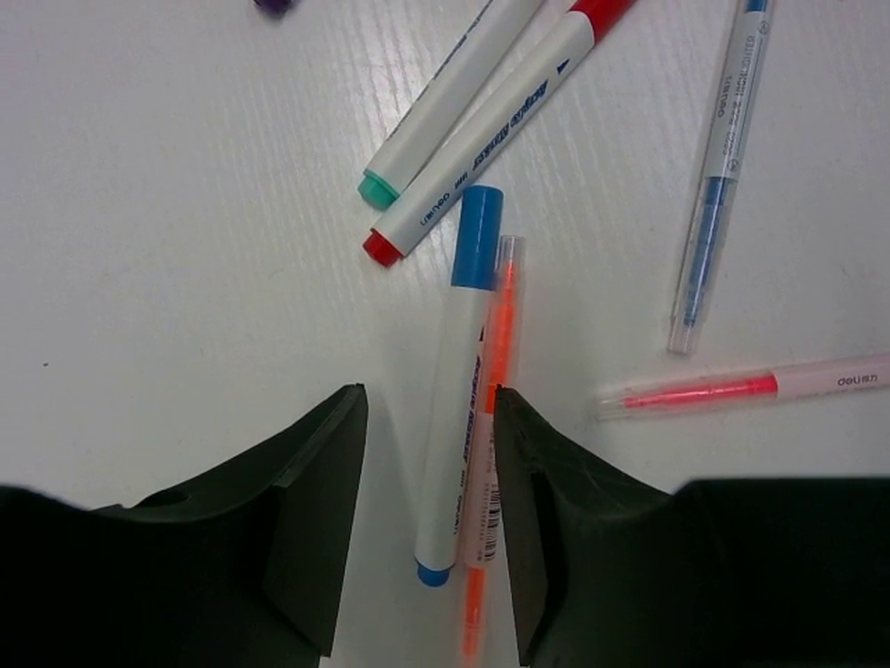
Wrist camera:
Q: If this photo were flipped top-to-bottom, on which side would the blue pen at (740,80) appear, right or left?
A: right
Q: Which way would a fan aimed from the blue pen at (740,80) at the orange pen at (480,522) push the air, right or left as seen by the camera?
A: left
